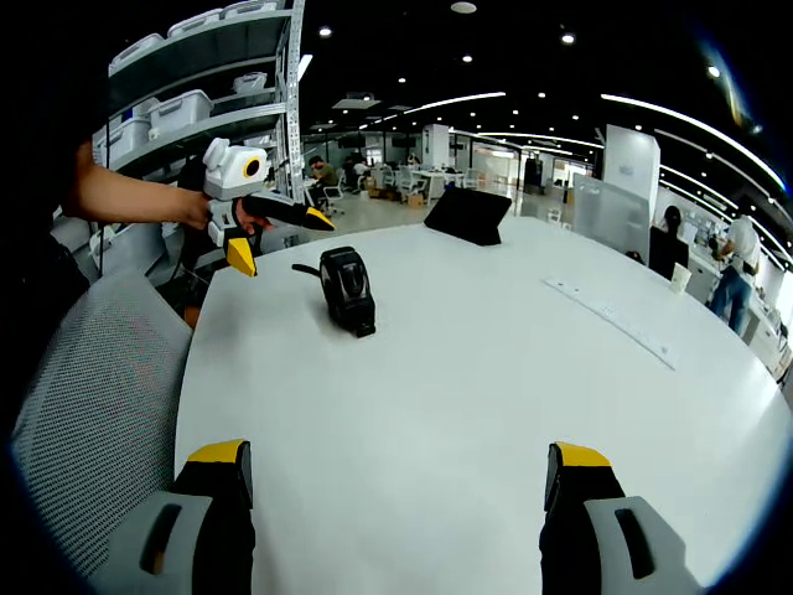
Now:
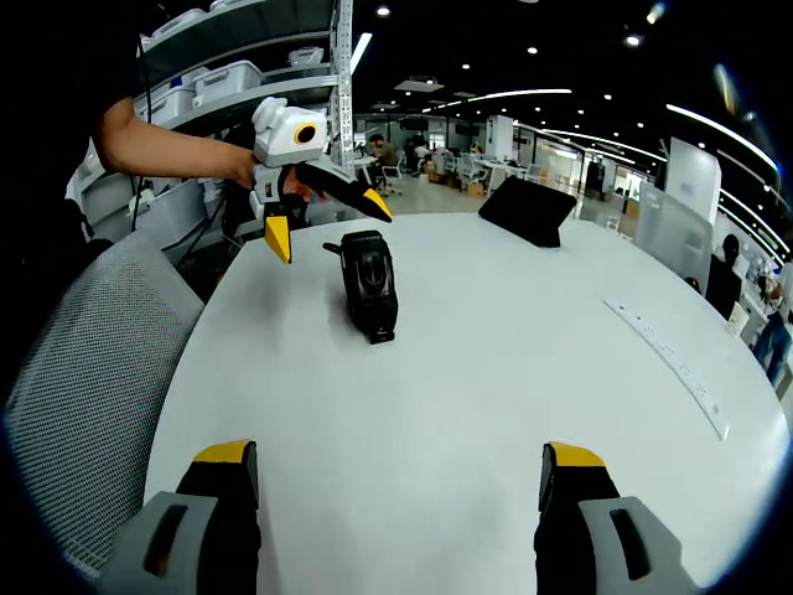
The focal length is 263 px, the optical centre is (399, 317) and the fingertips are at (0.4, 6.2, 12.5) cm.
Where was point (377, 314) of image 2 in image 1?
[358, 313]
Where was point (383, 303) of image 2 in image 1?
[362, 304]
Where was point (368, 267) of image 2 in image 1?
[350, 275]
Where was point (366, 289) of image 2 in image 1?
[348, 293]
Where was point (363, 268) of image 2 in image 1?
[346, 276]
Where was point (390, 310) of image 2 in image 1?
[369, 309]
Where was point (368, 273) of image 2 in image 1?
[350, 280]
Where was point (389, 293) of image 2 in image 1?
[366, 295]
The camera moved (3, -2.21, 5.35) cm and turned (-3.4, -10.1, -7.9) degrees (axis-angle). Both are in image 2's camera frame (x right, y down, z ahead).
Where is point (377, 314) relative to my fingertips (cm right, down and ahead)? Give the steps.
Same point in image 1: (358, 313)
Lens distortion: small
Without the rotation = (358, 313) rotated by (3.4, 10.1, 7.9) degrees = (407, 295)
Shift in x = 407 − 377 = 30 px
Pixels from centre = 407 − 399 = 8 px
Depth = (focal length × move right − pixels from centre × move ahead) ÷ shift = (263 × 3 − 8 × 5.35) ÷ 30 = (789 − 42.8) ÷ 30 = 746.2 ÷ 30 = 24.9 cm
Right of the camera = (x − centre x) × depth ÷ focal length = (377 − 399) × 24.9 ÷ 263 = -2.1 cm
Down from the camera = (y − centre y) × depth ÷ focal length = (314 − 317) × 24.9 ÷ 263 = -0.3 cm
From the fingertips = (right, down, depth) − fingertips = (-2.1, -0.3, 24.9) − (0.4, 6.2, 12.5) = (-2.5, -6.5, 12.4) cm
Is that point where the fingertips would close? no
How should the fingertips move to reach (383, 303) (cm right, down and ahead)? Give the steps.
Same point in image 1: (362, 304)
Lens distortion: small
Without the rotation = (362, 304) rotated by (3.4, 10.1, 7.9) degrees = (412, 287)
Shift in x = 412 − 383 = 29 px
Pixels from centre = 412 − 399 = 13 px
Depth = (focal length × move right − pixels from centre × move ahead) ÷ shift = (263 × 3 − 13 × 5.35) ÷ 29 = (789 − 69.55) ÷ 29 = 719.45 ÷ 29 = 24.8 cm
Right of the camera = (x − centre x) × depth ÷ focal length = (383 − 399) × 24.8 ÷ 263 = -1.5 cm
Down from the camera = (y − centre y) × depth ÷ focal length = (303 − 317) × 24.8 ÷ 263 = -1.3 cm
From the fingertips = (right, down, depth) − fingertips = (-1.5, -1.3, 24.8) − (0.4, 6.2, 12.5) = (-1.9, -7.5, 12.3) cm
Is that point where the fingertips would close? no
